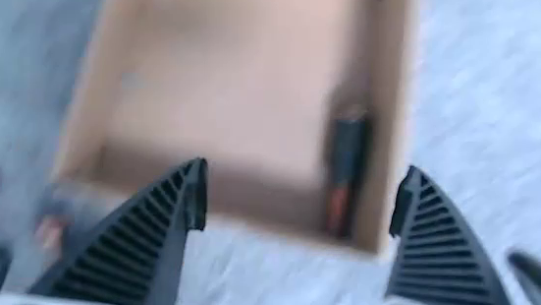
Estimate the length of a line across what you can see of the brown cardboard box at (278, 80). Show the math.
Actual span ≈ 14.9 cm
Edge pixels: (94, 34), (405, 113)
Span in pixels = √((405 − 94)² + (113 − 34)²) = 321 px
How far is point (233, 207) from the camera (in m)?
0.239
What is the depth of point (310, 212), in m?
0.239
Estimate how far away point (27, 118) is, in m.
0.246
